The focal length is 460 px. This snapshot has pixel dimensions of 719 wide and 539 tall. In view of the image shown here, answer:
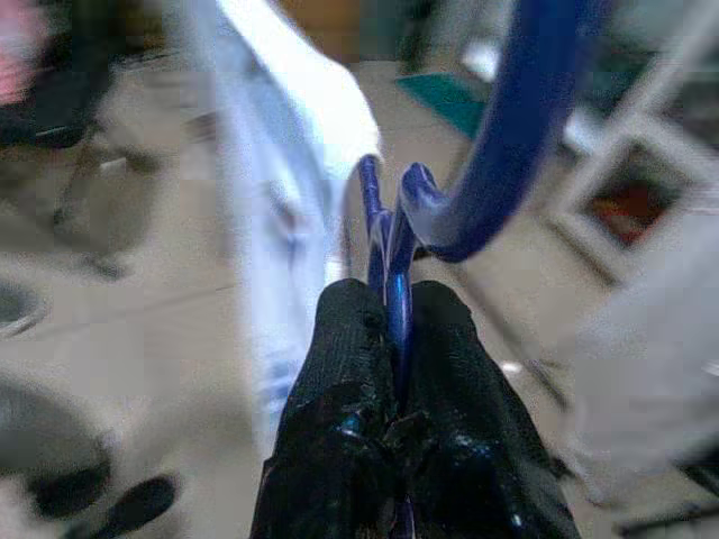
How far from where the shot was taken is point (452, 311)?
0.271 feet

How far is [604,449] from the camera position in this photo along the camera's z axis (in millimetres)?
872

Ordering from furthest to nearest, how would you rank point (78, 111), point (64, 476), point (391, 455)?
point (78, 111) → point (64, 476) → point (391, 455)

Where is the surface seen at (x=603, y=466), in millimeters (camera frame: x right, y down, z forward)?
(472, 388, 864)

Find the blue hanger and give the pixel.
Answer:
(528, 124)

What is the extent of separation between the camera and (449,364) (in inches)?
2.58

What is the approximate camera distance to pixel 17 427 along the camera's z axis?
43.2 cm

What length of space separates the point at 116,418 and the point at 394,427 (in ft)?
3.23

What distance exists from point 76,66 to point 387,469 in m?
1.14

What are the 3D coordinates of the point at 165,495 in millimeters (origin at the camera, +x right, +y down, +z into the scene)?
(-341, 409, 798)

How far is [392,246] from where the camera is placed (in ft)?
0.28

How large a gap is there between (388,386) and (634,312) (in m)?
1.02

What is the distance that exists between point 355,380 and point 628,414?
3.199 ft

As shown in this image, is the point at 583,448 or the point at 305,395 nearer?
the point at 305,395

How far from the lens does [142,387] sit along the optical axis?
0.92 metres

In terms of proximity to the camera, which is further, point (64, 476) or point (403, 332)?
point (64, 476)

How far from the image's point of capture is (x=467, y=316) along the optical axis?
87mm

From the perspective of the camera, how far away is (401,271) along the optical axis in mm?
85
